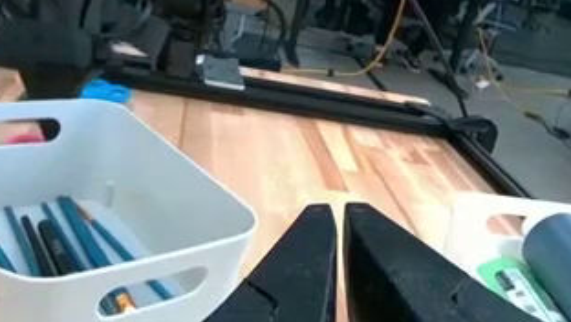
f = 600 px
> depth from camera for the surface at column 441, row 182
approx. 65.9 centimetres
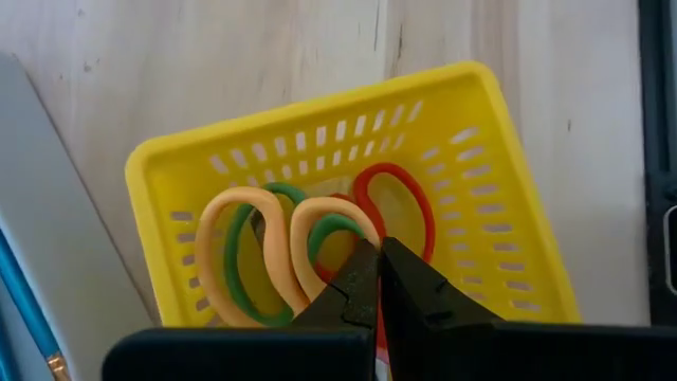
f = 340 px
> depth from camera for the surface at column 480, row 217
approx. 13.2 centimetres
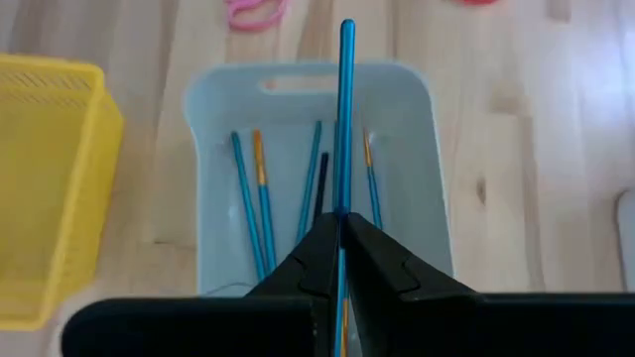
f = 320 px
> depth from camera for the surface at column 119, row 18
approx. 26.3 centimetres
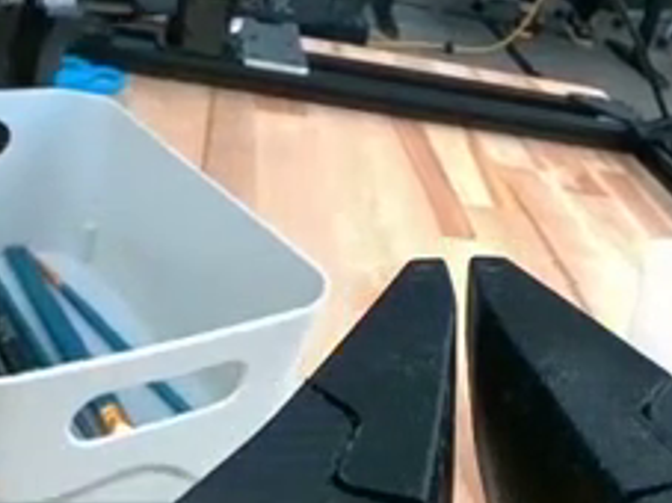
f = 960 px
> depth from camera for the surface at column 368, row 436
approx. 6.8 centimetres
